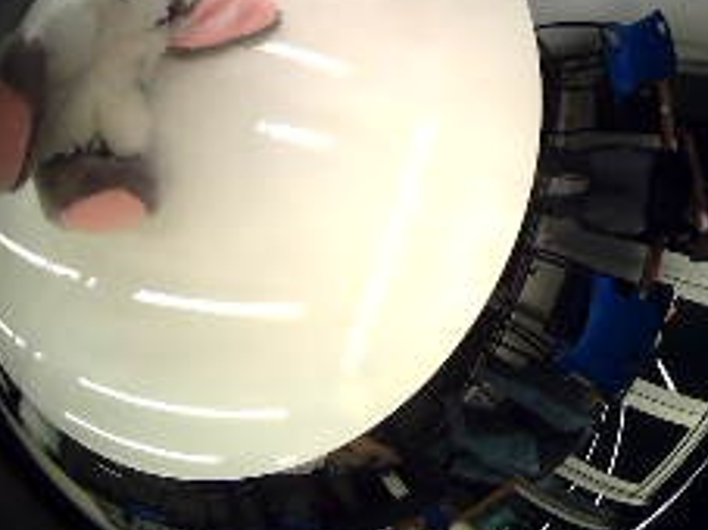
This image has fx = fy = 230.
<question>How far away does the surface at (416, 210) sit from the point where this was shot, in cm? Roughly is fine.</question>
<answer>~19 cm</answer>
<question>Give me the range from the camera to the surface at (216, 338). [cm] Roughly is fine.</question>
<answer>~16 cm</answer>
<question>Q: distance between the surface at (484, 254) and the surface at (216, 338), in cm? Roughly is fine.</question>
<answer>~27 cm</answer>
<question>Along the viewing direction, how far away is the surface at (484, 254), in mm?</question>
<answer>~247 mm</answer>
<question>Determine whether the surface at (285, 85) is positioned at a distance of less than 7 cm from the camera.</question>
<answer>no</answer>
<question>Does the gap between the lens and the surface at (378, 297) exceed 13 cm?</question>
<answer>yes</answer>
